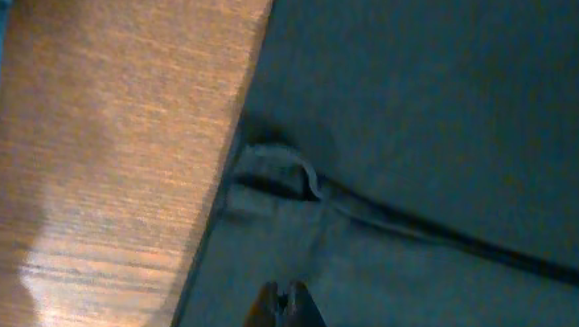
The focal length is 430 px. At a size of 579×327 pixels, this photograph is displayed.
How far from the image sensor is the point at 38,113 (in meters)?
0.193

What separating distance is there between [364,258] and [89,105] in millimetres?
149

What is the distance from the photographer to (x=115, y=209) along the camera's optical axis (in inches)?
7.84

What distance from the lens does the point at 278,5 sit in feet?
0.645

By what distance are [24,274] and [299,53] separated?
16.4 centimetres

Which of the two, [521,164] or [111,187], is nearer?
[111,187]

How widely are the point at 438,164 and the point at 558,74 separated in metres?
0.076

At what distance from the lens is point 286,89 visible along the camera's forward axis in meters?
0.201

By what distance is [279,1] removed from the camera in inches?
7.73

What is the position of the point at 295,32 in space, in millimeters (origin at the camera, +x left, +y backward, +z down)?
(-3, -198, -61)

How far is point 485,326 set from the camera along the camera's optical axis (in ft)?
0.731

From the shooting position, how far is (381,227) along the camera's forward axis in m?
0.213

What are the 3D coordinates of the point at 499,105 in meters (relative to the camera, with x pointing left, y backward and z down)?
(-0.105, -0.215, -0.029)

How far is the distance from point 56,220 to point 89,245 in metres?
0.019

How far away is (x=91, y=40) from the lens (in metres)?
0.192

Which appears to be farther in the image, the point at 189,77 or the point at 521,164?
the point at 521,164

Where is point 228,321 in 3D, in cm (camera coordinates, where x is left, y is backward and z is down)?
(2.9, -20.8, 7.5)

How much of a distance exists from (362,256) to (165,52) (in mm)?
135

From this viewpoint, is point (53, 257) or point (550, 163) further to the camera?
point (550, 163)

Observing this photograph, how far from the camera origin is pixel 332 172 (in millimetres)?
209

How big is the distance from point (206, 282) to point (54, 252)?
72 millimetres
